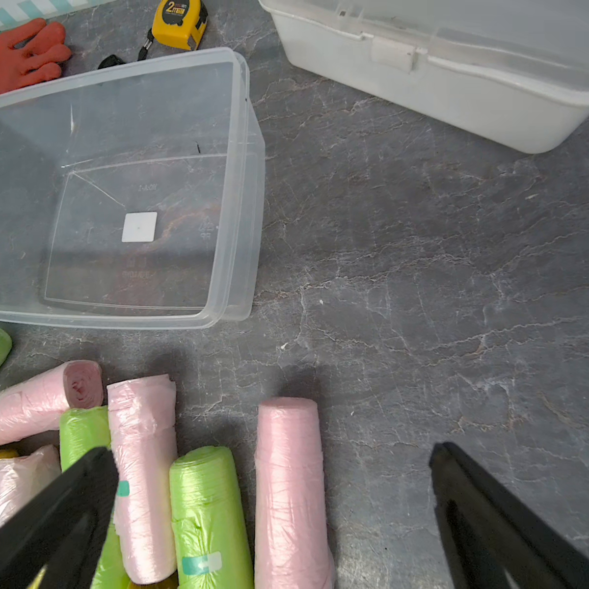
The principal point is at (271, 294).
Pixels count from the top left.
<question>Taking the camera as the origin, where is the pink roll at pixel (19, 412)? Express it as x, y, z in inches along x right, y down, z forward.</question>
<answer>-8.9, 4.2, 11.7</answer>
